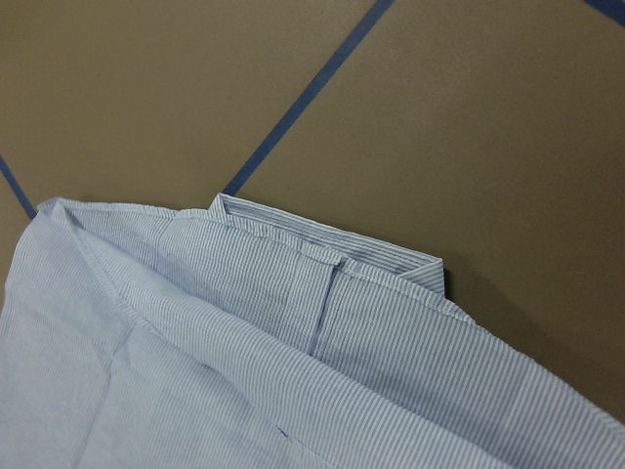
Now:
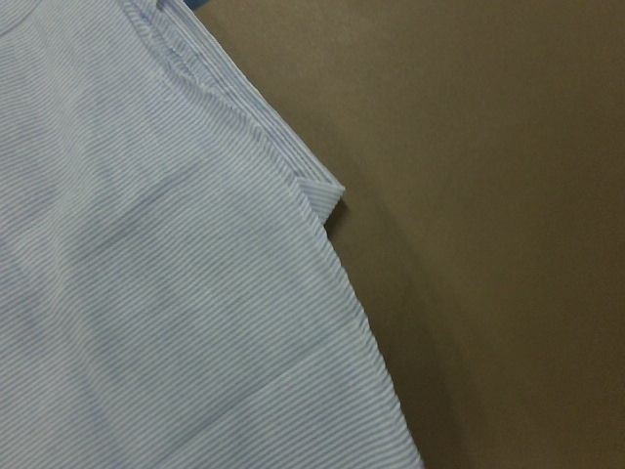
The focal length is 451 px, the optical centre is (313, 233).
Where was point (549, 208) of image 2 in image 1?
[569, 306]
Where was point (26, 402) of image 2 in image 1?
out of view
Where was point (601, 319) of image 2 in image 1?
out of view
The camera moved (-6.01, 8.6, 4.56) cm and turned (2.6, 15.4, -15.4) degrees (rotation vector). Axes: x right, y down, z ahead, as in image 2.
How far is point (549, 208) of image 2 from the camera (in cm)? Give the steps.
Same point in image 1: (569, 306)
Lens distortion: small
With the camera's turn undone = (569, 306) rotated by (-2.6, -15.4, 15.4) degrees = (402, 363)
Disparity in y = 363 - 208 = 155 px
Pixels from centre = 363 - 233 = 130 px
Depth = (focal length * move down - pixels from centre * move ahead) / disparity = (451 * 8.6 - 130 * 4.56) / 155 = (3878.6 - 592.8) / 155 = 3285.8 / 155 = 21.2 cm
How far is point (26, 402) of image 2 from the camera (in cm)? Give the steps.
Same point in image 1: out of view, so can't triangulate
Depth: about 21.4 cm
